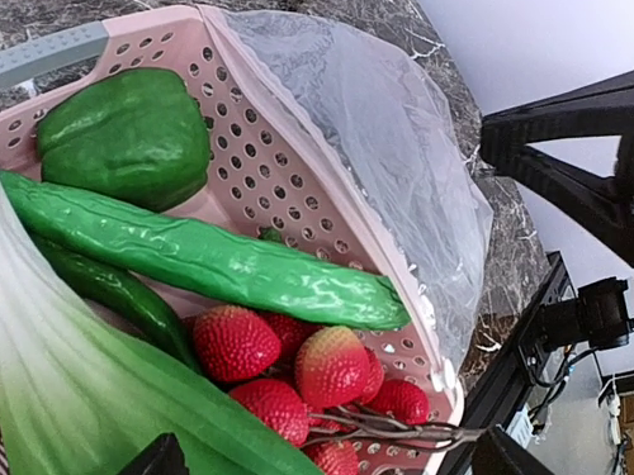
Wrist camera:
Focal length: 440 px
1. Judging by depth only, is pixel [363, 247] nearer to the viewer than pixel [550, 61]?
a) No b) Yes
b
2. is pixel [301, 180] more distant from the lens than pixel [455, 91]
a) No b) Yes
a
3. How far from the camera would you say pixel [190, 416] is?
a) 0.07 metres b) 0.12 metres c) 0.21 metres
b
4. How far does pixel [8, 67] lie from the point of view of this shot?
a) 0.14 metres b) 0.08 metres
a
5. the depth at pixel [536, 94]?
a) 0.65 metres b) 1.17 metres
a
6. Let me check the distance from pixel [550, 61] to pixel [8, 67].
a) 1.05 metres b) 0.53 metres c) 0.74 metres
c
